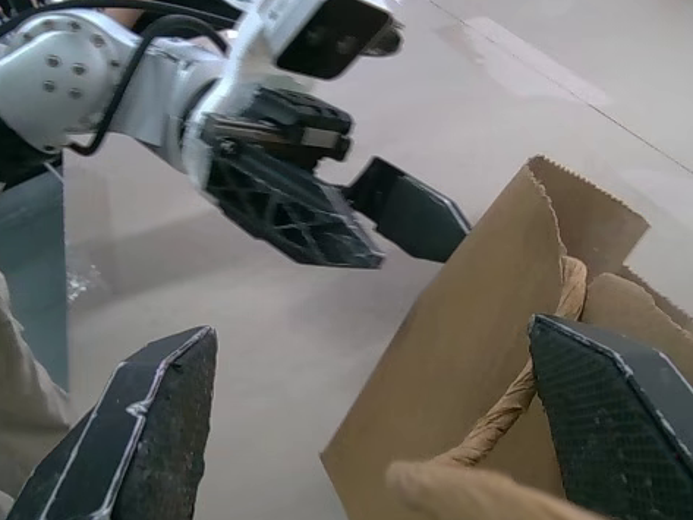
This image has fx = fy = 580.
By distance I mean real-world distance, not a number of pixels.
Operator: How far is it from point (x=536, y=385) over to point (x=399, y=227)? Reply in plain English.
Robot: Point (x=536, y=385) and point (x=399, y=227) are 6.6 in apart.
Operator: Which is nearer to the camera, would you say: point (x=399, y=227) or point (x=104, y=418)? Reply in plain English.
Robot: Of point (x=399, y=227) and point (x=104, y=418), the one in front from the camera's view is point (x=104, y=418).
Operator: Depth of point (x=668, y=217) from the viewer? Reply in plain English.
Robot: Along the camera's viewing axis, point (x=668, y=217) is 12.9 in out.
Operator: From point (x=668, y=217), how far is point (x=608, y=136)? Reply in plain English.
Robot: Between point (x=668, y=217) and point (x=608, y=136), the distance is 3.4 in.
